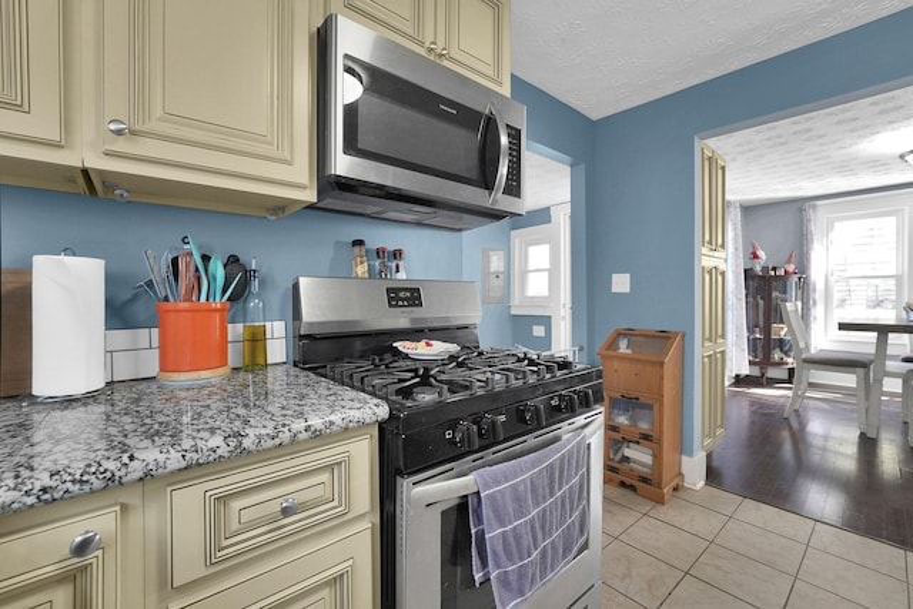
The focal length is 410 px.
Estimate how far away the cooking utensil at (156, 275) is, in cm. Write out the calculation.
Edges: (151, 249), (165, 301)
Physical size ≈ 13.8 cm
Size in pixels = √((165 - 151)² + (301 - 249)²) = 54 px
Distance = focal length · physical size / size in pixels = 410 · 13.8 / 54 = 104.8 cm
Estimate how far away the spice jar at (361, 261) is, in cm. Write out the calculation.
Edges: (359, 239), (361, 278)
Physical size ≈ 15.0 cm
Size in pixels = √((361 - 359)² + (278 - 239)²) = 39 px
Distance = focal length · physical size / size in pixels = 410 · 15.0 / 39 = 157.7 cm
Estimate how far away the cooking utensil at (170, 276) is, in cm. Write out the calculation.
Edges: (169, 250), (170, 301)
Physical size ≈ 13.8 cm
Size in pixels = √((170 - 169)² + (301 - 250)²) = 51 px
Distance = focal length · physical size / size in pixels = 410 · 13.8 / 51 = 110.9 cm
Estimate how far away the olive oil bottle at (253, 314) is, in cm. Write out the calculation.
Edges: (254, 258), (254, 369)
Physical size ≈ 35.0 cm
Size in pixels = 369 - 258 = 111 px
Distance = focal length · physical size / size in pixels = 410 · 35.0 / 111 = 129.3 cm
